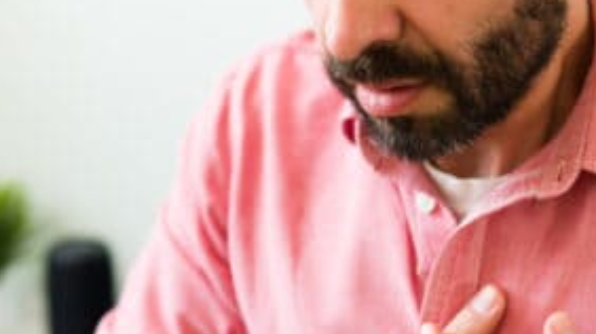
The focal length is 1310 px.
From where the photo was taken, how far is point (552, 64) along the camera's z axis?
3.33 feet

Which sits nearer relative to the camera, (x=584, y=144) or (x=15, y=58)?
(x=584, y=144)

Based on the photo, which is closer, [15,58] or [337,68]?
[337,68]

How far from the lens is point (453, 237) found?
3.31 ft

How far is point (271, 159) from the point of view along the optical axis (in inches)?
45.1

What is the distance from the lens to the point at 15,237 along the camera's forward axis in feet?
6.66

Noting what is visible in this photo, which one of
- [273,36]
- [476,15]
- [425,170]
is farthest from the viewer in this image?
[273,36]

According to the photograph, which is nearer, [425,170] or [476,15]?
[476,15]

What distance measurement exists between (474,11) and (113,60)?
1135 mm

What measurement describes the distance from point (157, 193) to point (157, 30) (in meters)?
0.25

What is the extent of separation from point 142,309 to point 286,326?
0.16m

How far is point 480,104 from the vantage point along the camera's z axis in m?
0.93

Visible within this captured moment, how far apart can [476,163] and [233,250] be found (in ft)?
0.77

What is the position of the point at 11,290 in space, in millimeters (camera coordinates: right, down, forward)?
(-471, 203, 2143)

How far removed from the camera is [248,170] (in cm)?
116

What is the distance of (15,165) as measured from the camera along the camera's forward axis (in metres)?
2.11

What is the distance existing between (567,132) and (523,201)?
63 millimetres

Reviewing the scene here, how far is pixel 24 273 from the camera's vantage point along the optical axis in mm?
2149

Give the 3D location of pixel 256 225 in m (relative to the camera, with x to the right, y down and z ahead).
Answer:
(-0.04, 0.05, 1.15)

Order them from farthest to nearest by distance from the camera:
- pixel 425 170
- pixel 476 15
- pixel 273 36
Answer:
1. pixel 273 36
2. pixel 425 170
3. pixel 476 15

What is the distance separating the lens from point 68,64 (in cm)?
199

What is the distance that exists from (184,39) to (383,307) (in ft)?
2.90

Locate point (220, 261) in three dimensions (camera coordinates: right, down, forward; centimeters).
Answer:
(-7, 8, 118)
